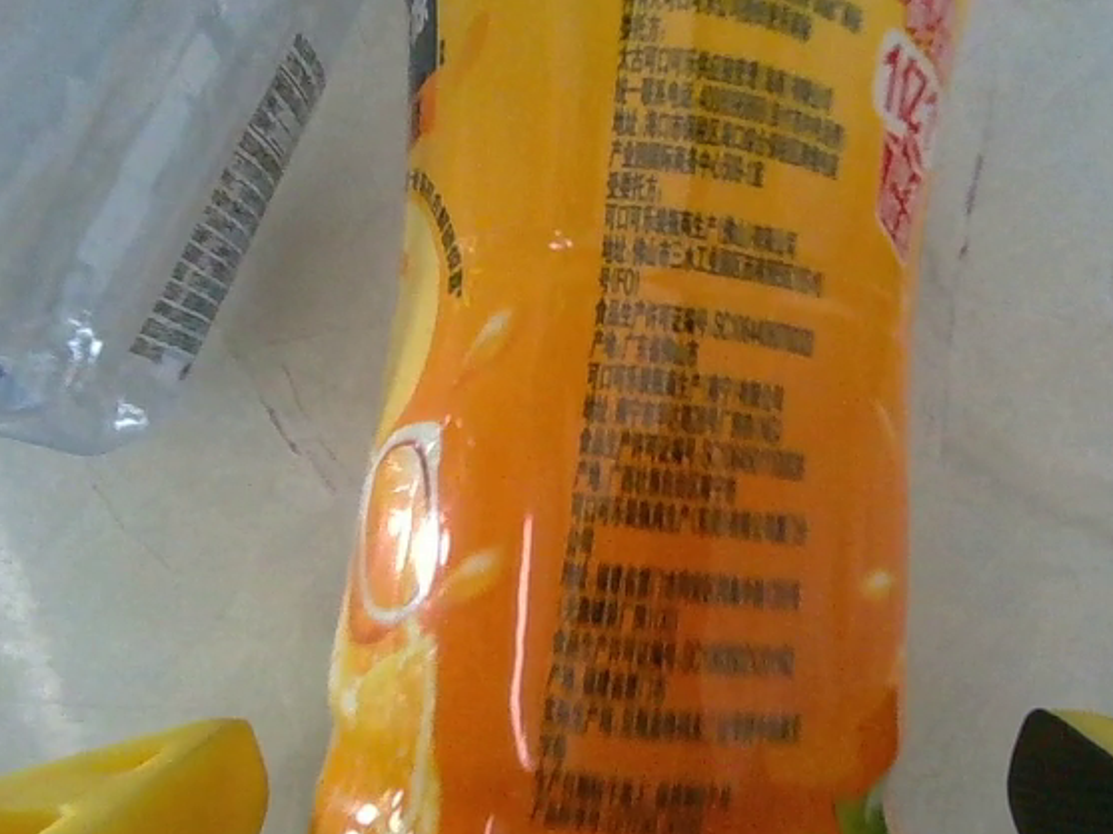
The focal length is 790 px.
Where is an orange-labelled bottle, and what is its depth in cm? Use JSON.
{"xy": [656, 461], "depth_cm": 6.0}
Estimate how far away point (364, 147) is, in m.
0.12
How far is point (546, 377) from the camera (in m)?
0.06
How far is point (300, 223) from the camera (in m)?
0.12
